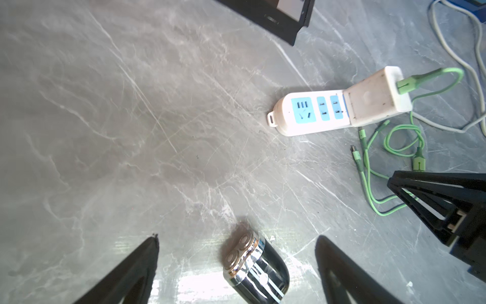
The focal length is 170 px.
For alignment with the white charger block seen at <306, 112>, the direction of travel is right.
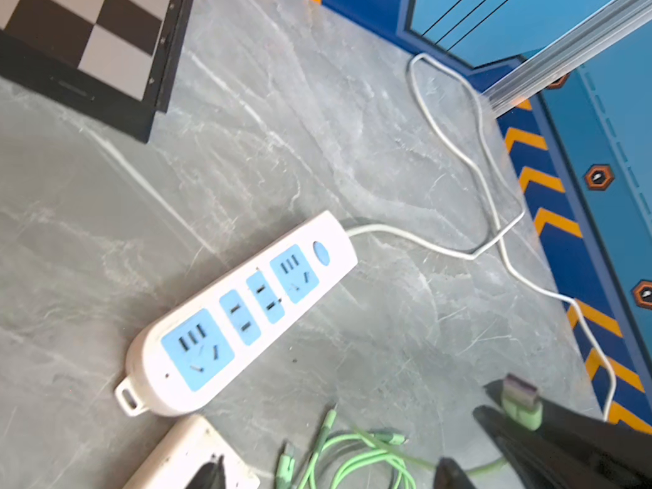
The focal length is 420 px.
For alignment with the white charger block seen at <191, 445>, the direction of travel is left.
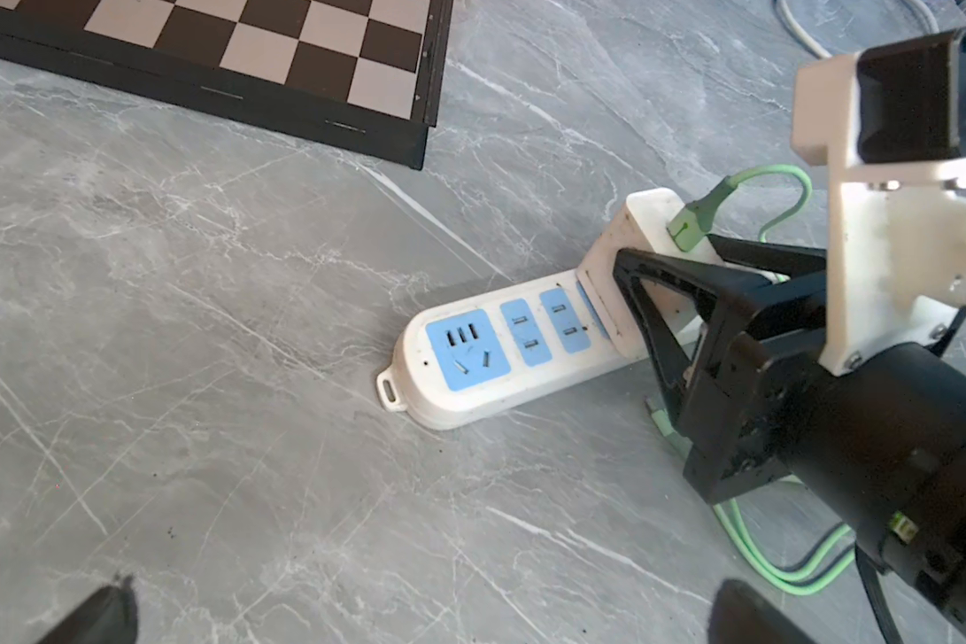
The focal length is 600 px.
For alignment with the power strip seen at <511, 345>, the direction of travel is right.
